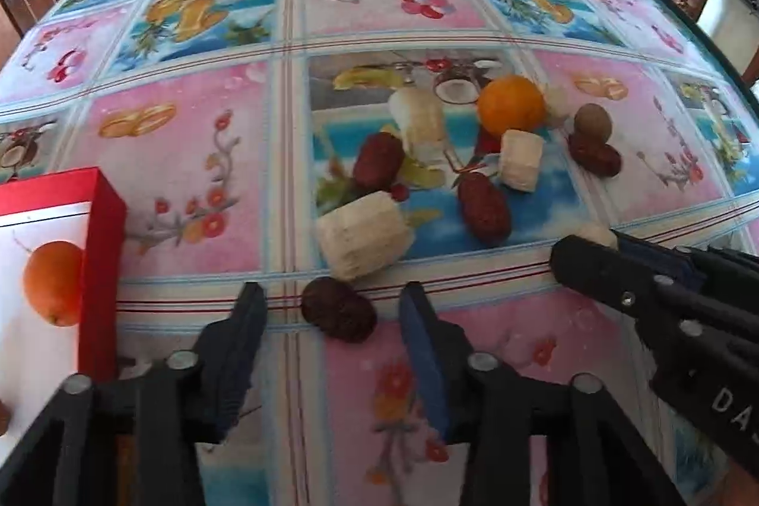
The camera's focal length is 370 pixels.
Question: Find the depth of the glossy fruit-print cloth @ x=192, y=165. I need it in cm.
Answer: 16.7 cm

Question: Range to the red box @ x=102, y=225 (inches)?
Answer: 5.1 in

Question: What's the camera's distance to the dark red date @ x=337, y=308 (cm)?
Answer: 11.5 cm

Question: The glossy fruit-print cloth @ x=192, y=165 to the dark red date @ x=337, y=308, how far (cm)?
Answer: 10.1 cm

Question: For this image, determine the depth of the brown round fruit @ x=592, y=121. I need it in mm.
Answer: 147 mm

